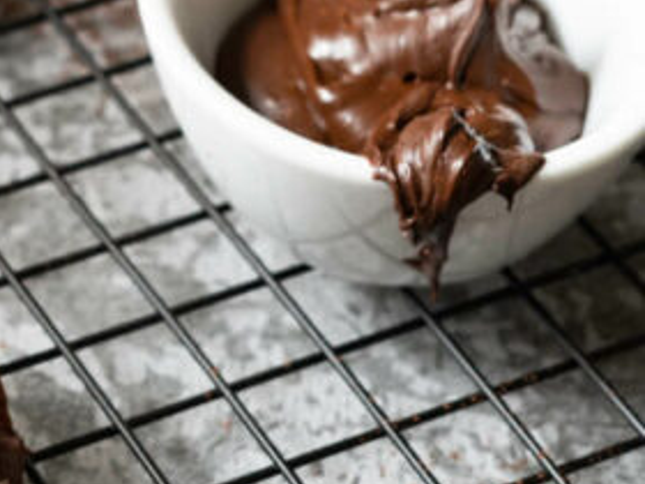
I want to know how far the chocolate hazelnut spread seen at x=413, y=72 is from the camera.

about 21.4 in

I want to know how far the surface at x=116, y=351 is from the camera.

about 22.2 in

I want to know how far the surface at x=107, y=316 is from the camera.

about 22.4 in

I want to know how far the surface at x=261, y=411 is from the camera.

about 21.8 in

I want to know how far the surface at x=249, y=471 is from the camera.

about 21.4 in

